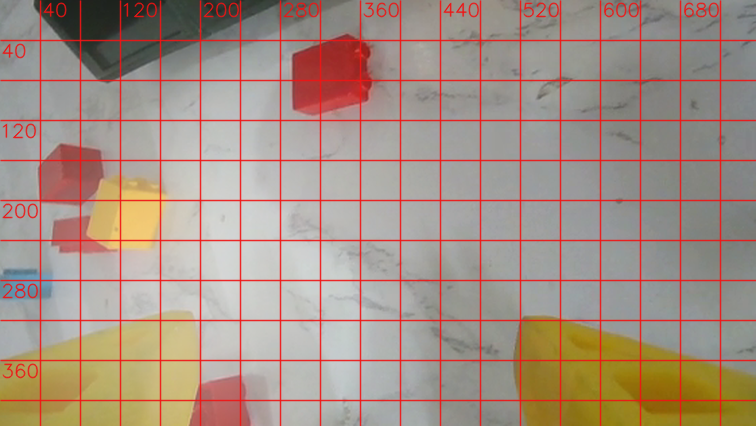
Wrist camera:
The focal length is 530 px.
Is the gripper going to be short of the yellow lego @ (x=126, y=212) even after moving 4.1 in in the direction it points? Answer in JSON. {"value": true}
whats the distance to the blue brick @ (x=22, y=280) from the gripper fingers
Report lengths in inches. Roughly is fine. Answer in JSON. {"value_in": 17}
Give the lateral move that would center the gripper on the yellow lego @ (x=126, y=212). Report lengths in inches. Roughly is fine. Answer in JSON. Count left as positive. {"left_in": 6}
